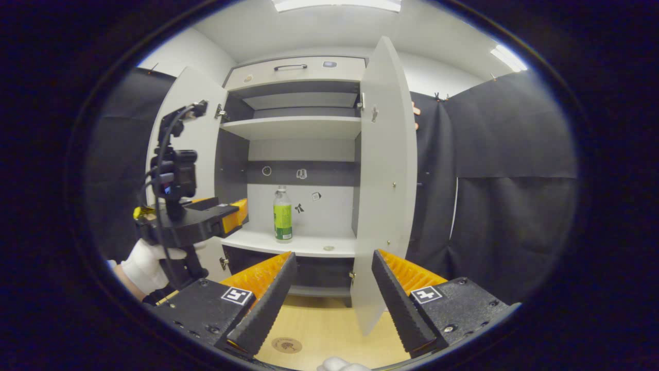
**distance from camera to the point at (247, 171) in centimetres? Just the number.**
69.0

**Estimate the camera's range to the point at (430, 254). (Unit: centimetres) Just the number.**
97.7

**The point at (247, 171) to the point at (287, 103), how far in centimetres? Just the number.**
39.5

